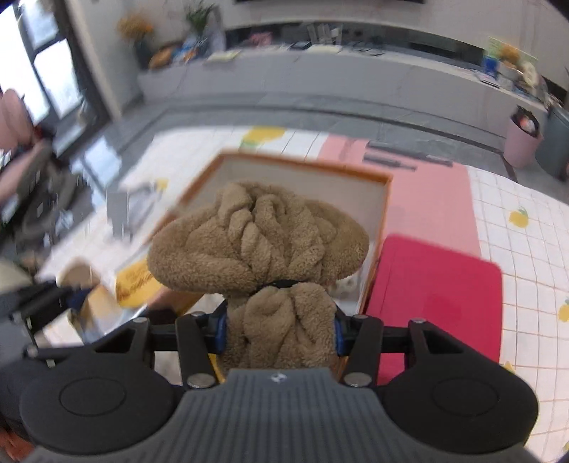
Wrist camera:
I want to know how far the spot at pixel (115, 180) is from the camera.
In this image, the depth of the spot at pixel (115, 180) is roughly 51.0 in.
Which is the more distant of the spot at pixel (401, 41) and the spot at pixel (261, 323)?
Looking at the spot at pixel (401, 41) and the spot at pixel (261, 323), the one further back is the spot at pixel (401, 41).
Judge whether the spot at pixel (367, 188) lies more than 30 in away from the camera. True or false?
false
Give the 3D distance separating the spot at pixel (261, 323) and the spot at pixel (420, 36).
Measured in 3D, the distance from the spot at pixel (261, 323) to the spot at pixel (420, 36) is 72.7 in.
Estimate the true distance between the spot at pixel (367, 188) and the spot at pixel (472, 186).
Taking depth into account, the spot at pixel (367, 188) and the spot at pixel (472, 186) are 11.0 in apart.
